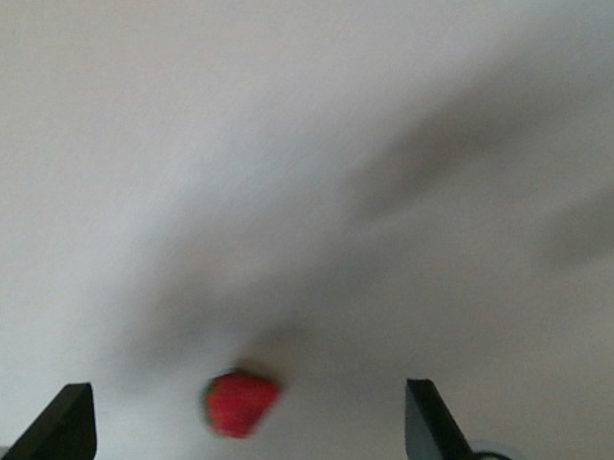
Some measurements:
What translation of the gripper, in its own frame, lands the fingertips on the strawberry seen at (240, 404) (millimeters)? Left by 11mm, down by 57mm and forward by 96mm.
